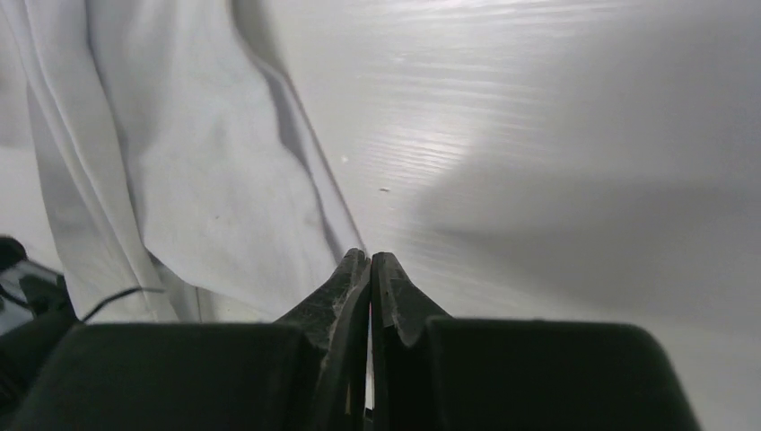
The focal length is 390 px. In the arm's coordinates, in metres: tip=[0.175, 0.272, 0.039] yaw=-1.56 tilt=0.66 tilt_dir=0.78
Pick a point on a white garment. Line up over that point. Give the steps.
White garment: at (210, 199)
Spot straight below the gripper: (406, 227)
Gap right in the picture ~ -0.109 m
Gap up in the picture ~ -0.003 m
Picture right, in the arm's axes = (cos(yaw), sin(yaw)) = (cos(-1.56), sin(-1.56)) = (0.011, -1.000)
Picture up, in the arm's axes = (-sin(yaw), cos(yaw)) = (1.000, 0.011)
Move = gap right * picture right + gap up * picture up = -0.109 * (0.011, -1.000) + (-0.003) * (1.000, 0.011) = (-0.004, 0.109) m
New position = tip + move = (0.175, 0.272) + (-0.004, 0.109) = (0.171, 0.381) m
Length of the move = sqrt((-0.004)**2 + 0.109**2) = 0.109 m
Lined up already (within 0.02 m)? 0.109 >= 0.02, so no
